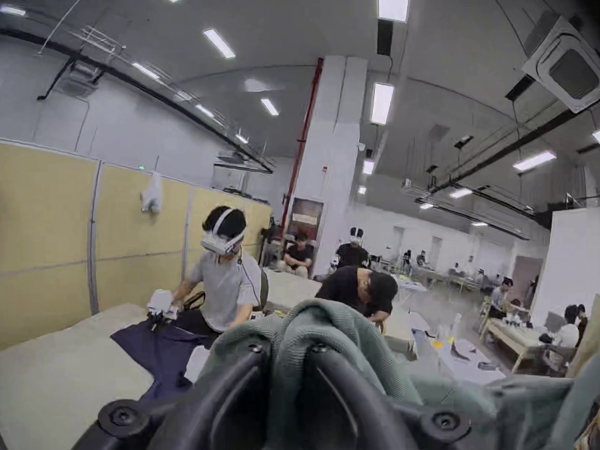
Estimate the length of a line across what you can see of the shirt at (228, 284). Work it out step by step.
Actual span ≈ 39.0 cm
Edge pixels: (205, 295), (260, 271)
Span in the image = √((260 − 205)² + (295 − 271)²) = 60 px
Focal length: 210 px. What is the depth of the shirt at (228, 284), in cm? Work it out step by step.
Distance = focal length × actual span / span in the image = 210 × 39.0 / 60 = 136.5 cm
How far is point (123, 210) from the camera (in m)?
1.263
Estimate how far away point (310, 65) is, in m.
4.107
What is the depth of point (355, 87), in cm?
361.0
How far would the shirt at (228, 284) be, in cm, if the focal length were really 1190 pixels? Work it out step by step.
Distance = focal length × actual span / span in the image = 1190 × 39.0 / 60 = 773.5 cm
